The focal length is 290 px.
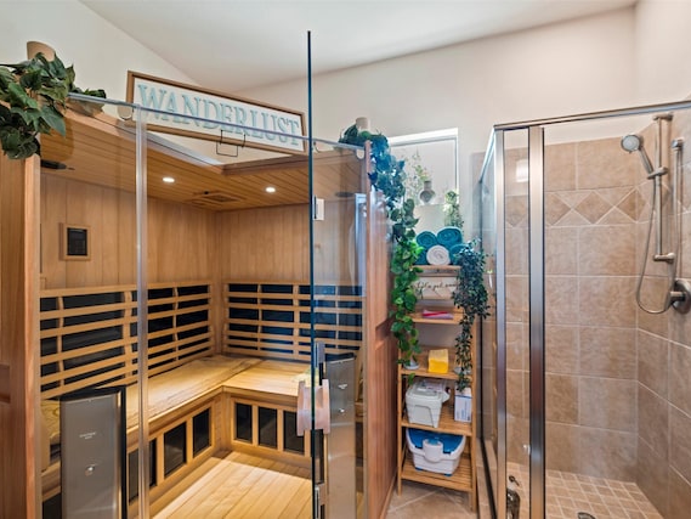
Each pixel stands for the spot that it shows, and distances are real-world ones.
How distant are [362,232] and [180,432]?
142cm

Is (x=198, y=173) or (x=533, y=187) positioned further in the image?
(x=198, y=173)

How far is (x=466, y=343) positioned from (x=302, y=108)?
2151 millimetres

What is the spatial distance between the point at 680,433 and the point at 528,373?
82 centimetres

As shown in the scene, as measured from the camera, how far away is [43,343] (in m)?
1.07

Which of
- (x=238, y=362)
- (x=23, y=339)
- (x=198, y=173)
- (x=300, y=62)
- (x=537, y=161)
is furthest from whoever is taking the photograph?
(x=300, y=62)

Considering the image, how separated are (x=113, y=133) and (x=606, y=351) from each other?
2.66 metres

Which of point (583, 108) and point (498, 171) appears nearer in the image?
point (498, 171)

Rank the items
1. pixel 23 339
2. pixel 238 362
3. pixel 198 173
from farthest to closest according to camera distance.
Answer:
1. pixel 238 362
2. pixel 198 173
3. pixel 23 339

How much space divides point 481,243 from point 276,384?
4.90ft

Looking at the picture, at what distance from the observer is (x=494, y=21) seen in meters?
1.73

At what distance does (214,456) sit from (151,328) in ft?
2.81

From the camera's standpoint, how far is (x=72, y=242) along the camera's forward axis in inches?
46.7

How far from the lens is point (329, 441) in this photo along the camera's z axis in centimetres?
114

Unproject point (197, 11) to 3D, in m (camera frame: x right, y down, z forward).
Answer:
(-0.87, -1.47, 1.76)

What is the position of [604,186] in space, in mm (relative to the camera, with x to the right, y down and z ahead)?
(1492, -420, 1604)

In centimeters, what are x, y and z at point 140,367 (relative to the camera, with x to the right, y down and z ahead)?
(-89, 47, 131)

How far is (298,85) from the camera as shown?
240 cm

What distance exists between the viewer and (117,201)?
1.25 metres

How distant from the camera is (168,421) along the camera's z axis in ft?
4.94

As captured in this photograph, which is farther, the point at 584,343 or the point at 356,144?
the point at 584,343

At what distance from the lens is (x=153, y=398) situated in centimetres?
141

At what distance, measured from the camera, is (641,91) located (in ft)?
5.17
